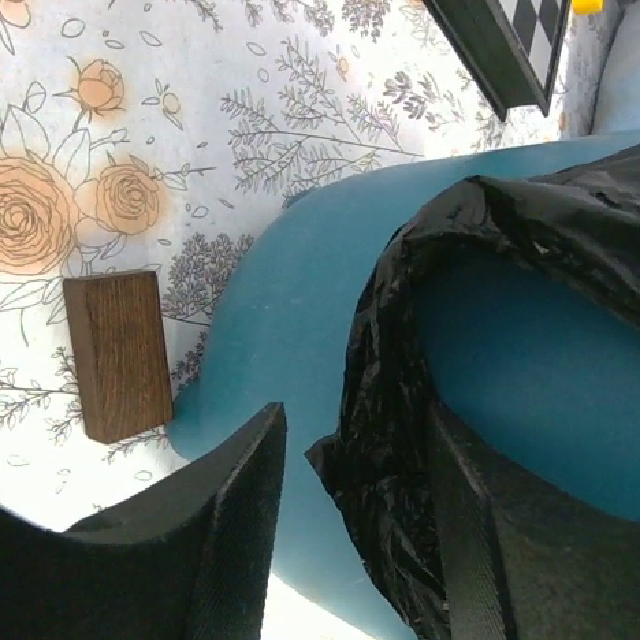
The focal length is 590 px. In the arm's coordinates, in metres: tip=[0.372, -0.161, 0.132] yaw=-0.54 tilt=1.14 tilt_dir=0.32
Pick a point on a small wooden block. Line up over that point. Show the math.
Small wooden block: pixel (111, 301)
Where the gripper would land: (119, 366)
Gap right in the image ≈ -0.001 m
Gap up in the image ≈ 0.024 m
Image right, in the arm's axes = (cos(yaw), sin(yaw)) = (cos(-0.54), sin(-0.54)) = (0.858, -0.514)
Image up, in the arm's axes = (-sin(yaw), cos(yaw)) = (0.514, 0.858)
Move = gap right × image right + gap up × image up = -0.001 × (0.858, -0.514) + 0.024 × (0.514, 0.858) = (0.011, 0.021) m
Goal = tip + move = (0.372, -0.161) + (0.011, 0.021) = (0.383, -0.140) m
Length of the move = √(0.011² + 0.021²) = 0.024 m
Lined up to begin with (within 0.02 m)? 0.024 ≥ 0.02, so no
